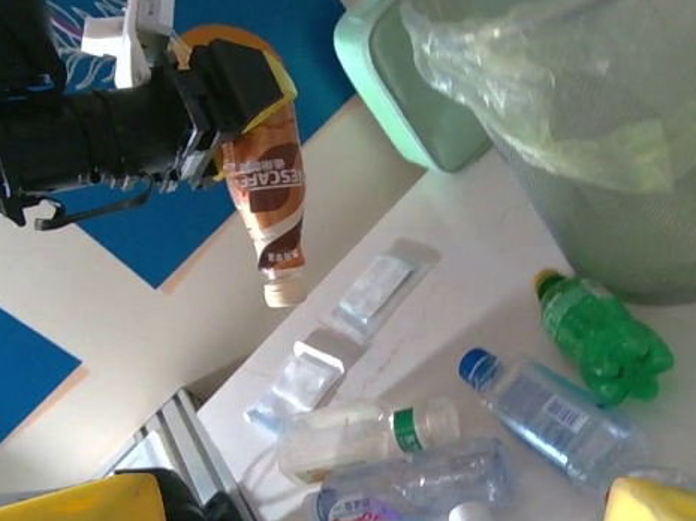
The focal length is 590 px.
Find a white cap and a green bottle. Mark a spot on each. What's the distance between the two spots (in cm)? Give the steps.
White cap: pixel (473, 515), depth ~ 41.2 cm
Green bottle: pixel (620, 354), depth ~ 40.9 cm
Difference in the image plane ~ 15.3 cm
Depth difference = 41.2 - 40.9 = 0.3 cm
Straight-line distance = sqrt(difference in the image plane**2 + depth difference**2) = sqrt(15.3**2 + 0.3**2) = 15.3 cm
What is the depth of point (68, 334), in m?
0.694
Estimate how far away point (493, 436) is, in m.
0.491
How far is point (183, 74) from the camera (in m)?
0.376
